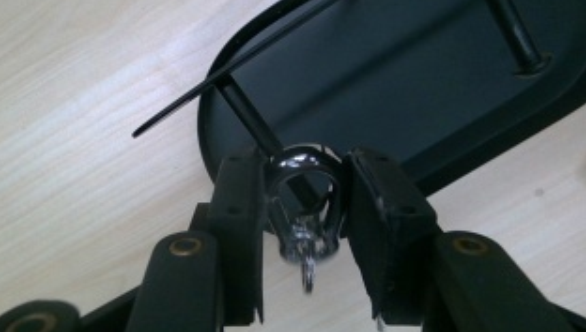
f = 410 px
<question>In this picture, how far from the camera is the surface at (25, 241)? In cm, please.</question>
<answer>28.0 cm</answer>
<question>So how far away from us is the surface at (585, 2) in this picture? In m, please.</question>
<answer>0.280 m</answer>
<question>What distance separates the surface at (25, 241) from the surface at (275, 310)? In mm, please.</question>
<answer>188 mm</answer>
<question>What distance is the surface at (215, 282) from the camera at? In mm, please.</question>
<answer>63 mm</answer>
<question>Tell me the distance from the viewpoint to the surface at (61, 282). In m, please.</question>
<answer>0.288 m</answer>
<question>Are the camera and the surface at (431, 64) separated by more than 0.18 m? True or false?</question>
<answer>true</answer>
